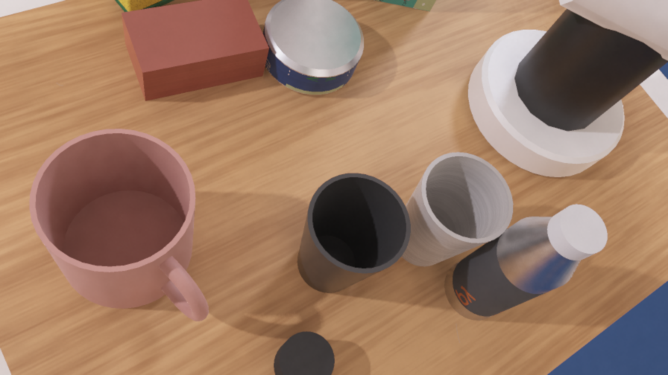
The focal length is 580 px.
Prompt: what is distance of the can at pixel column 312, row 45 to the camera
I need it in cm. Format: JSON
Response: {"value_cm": 47.0}

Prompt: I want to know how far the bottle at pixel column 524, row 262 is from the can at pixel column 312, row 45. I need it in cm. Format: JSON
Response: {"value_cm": 24.1}

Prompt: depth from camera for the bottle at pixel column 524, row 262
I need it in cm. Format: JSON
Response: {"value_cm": 35.2}

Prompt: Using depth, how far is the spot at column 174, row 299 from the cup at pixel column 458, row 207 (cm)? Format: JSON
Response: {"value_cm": 21.7}

